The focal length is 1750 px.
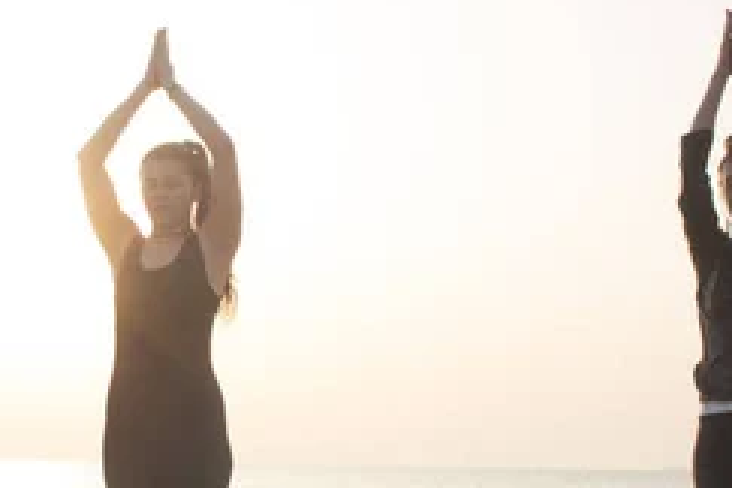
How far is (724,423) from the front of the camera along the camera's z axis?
427cm

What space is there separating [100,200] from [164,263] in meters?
0.31

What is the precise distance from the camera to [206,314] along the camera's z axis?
15.5 ft

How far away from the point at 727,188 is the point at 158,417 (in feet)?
5.16

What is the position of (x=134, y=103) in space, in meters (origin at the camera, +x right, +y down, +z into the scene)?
(-0.65, -0.39, 4.87)

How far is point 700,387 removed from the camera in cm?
437

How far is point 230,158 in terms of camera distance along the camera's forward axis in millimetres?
4733

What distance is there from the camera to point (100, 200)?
4896 mm

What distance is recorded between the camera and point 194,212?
4.86 m

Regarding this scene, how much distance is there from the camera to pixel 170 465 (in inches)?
183

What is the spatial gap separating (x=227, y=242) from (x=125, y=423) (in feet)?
1.85

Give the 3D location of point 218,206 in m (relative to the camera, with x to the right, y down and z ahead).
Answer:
(-0.40, -0.10, 4.74)

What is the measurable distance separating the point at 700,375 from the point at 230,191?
131cm

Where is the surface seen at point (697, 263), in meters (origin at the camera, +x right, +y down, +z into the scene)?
(0.81, 0.05, 4.43)

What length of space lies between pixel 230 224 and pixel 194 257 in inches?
5.2

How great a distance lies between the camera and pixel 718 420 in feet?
14.1

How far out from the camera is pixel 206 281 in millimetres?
4700

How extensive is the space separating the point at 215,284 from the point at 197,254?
95 mm
